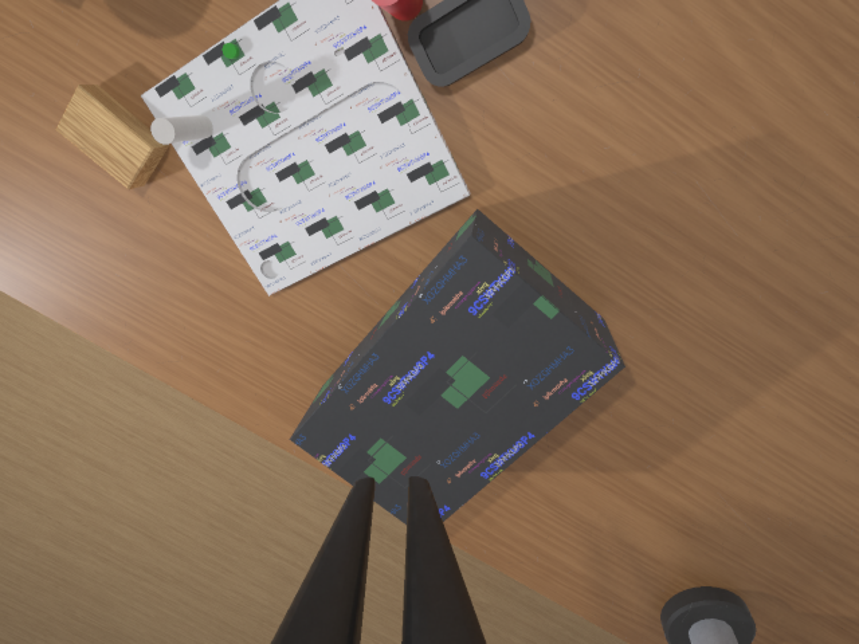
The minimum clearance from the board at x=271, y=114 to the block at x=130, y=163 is 0.3 in.
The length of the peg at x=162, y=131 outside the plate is 2.2 in.
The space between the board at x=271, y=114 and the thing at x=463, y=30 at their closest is 0.3 in.
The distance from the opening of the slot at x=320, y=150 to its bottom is 0.2 in.
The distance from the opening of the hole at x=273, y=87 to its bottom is 0.2 in.
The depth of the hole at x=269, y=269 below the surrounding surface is 0.2 in.
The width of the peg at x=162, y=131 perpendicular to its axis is 0.7 in.
